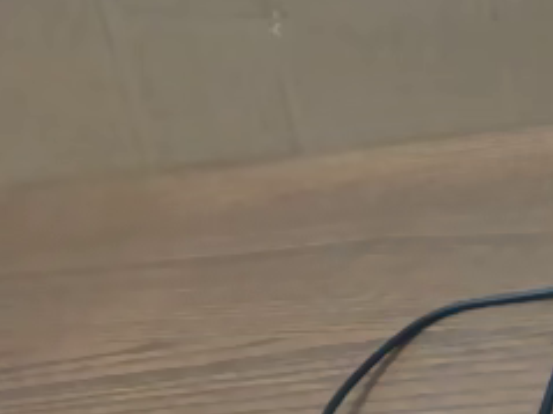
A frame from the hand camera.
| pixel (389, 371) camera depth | 0.386 meters |
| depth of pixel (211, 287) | 0.496 meters |
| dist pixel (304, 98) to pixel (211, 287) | 0.210 meters |
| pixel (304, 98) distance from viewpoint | 0.633 meters |
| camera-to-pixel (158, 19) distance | 0.632 meters |
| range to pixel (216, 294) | 0.488 meters |
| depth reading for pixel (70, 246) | 0.599 meters |
